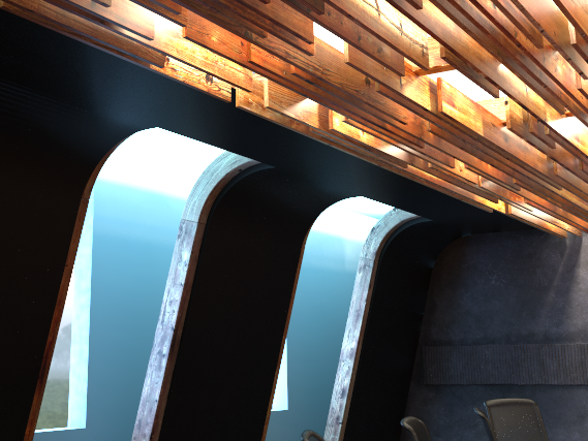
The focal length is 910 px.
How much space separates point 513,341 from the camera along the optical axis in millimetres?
10899

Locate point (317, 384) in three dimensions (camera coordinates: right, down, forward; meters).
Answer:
(0.28, 1.95, 11.15)

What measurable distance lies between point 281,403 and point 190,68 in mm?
6632

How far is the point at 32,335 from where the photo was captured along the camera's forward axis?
5.92 meters

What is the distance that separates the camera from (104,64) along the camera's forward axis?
457 cm

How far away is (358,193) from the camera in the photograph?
8.25 meters

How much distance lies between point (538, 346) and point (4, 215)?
279 inches

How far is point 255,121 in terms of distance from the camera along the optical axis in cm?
571

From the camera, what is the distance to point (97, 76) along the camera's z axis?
15.6 feet

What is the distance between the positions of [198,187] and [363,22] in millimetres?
3736

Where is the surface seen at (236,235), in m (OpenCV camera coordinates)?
(-0.49, 0.13, 7.69)

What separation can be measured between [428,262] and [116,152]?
462 cm

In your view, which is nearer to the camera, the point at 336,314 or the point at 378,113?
the point at 378,113

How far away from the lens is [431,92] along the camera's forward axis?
5174 mm

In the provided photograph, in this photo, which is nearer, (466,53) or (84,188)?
(466,53)

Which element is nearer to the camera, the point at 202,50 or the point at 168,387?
the point at 202,50

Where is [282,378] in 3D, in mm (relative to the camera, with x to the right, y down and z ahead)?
(-135, 1787, 10576)

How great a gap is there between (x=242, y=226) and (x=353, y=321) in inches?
111

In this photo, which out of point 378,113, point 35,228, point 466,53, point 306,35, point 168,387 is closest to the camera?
point 306,35

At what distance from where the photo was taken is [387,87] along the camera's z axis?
15.3ft

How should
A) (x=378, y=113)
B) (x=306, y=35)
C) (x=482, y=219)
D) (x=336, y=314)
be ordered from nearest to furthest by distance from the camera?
(x=306, y=35) → (x=378, y=113) → (x=482, y=219) → (x=336, y=314)

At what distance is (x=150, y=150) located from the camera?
8676 millimetres

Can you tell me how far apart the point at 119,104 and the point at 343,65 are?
1432 millimetres
